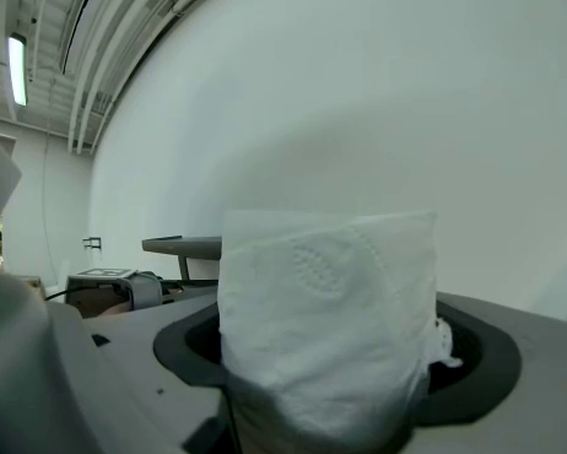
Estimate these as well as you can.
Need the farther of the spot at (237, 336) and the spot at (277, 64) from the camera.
spot at (277, 64)
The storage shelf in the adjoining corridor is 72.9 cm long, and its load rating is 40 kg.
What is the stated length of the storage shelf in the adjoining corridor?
72.9 cm
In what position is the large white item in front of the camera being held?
It is upright, between the dark parts of the gripper.
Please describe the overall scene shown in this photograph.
A white, papery item with an embossed pattern stands in the foreground between dark gripper parts, above a grey surface. Behind it is a large, plain, pale wall, with some equipment and cables to the left. An exposed ceiling with pipes and a lit fixture is visible at the upper left.
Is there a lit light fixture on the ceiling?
Yes, there is.
